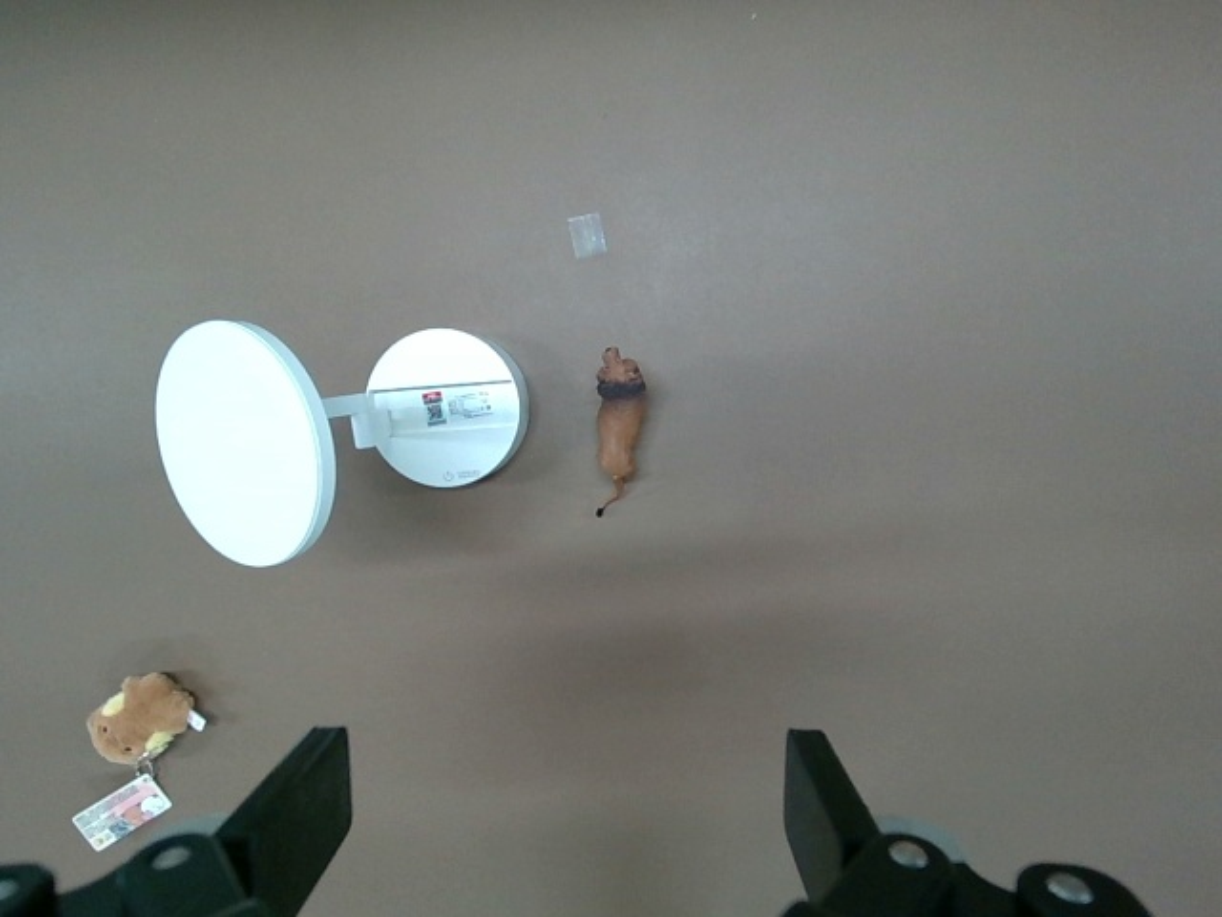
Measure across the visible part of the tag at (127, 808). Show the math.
True size: about 7.9 cm
Opposite edges: (83, 836), (159, 789)
Size in the image = sqrt((159 - 83)^2 + (836 - 789)^2) = 89 px
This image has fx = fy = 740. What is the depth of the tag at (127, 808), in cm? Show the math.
Distance = focal length * true size / size in the image = 740 * 7.9 / 89 = 65.7 cm
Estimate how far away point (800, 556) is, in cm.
56.9
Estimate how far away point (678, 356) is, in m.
0.56
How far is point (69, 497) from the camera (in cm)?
61.1
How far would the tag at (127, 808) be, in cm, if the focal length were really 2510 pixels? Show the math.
Distance = focal length * true size / size in the image = 2510 * 7.9 / 89 = 222.8 cm
